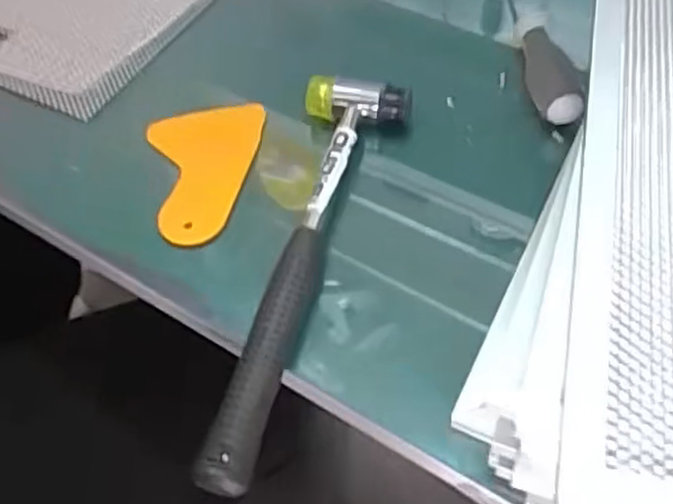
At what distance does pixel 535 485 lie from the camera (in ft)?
0.853

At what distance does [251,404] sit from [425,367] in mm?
550

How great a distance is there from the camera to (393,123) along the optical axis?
426mm

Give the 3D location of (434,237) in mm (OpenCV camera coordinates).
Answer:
(137, -20, 1011)

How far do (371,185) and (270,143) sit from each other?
6.51 inches

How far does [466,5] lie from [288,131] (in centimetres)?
44.7

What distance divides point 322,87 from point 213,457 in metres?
0.221

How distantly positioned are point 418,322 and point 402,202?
8.36 inches

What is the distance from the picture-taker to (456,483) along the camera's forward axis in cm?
32.0

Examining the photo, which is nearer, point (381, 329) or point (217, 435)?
point (217, 435)

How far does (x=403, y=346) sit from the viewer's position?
2.804ft

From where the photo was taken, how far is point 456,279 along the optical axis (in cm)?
99.7

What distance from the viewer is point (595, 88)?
27.0 centimetres

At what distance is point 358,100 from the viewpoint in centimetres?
42.3

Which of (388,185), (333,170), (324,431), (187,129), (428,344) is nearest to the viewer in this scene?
(333,170)

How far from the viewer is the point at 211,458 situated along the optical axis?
0.310 metres

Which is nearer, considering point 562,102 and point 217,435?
point 217,435

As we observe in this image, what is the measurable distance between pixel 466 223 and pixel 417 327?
204 millimetres

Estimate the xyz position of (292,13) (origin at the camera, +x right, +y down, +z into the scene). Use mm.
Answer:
(-52, -283, 857)

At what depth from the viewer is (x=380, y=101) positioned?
419mm

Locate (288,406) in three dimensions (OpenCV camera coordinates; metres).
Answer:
(-0.041, 0.132, 0.627)

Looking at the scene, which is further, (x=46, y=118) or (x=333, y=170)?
(x=46, y=118)

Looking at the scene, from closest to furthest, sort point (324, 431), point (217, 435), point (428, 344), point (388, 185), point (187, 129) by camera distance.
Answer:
point (217, 435), point (187, 129), point (324, 431), point (428, 344), point (388, 185)
